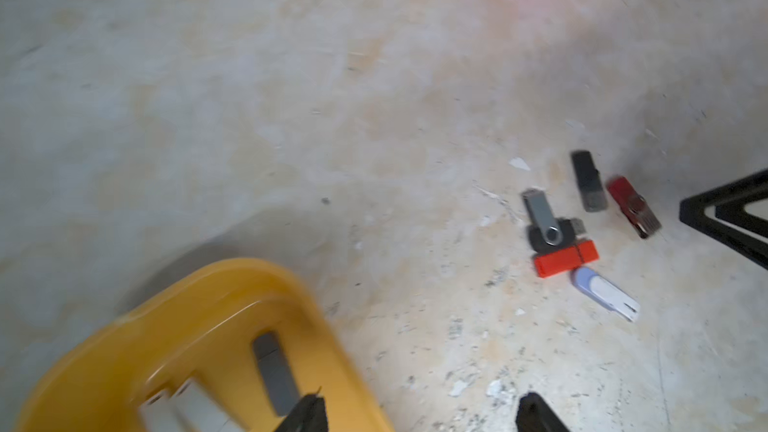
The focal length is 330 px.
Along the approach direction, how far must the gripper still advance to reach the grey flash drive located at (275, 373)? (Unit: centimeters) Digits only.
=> 9.9
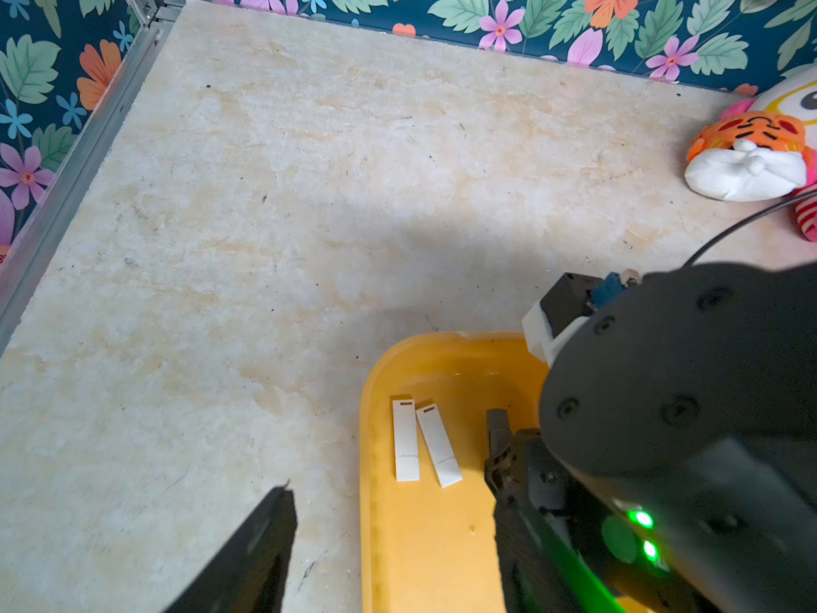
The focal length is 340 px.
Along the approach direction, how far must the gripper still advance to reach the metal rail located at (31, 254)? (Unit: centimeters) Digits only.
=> 24.6
